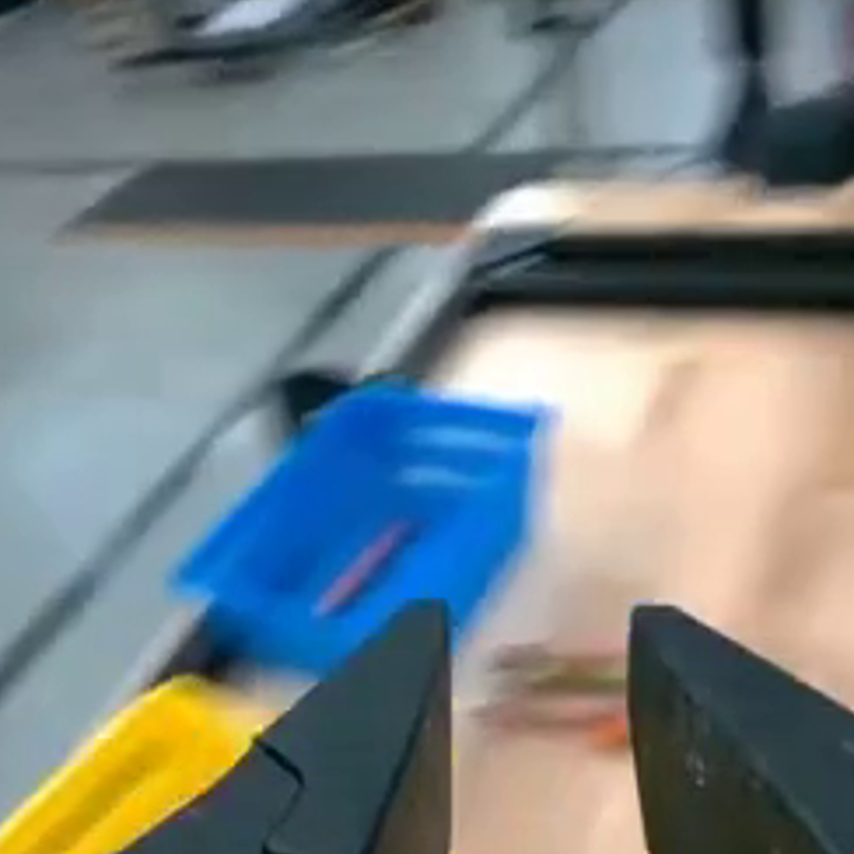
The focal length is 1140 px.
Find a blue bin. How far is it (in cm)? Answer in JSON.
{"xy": [411, 460], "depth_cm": 58.1}
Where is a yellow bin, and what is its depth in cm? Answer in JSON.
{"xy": [169, 743], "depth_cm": 43.2}
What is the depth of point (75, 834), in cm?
40.7
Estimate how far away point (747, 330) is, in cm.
65.2
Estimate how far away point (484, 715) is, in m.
0.461
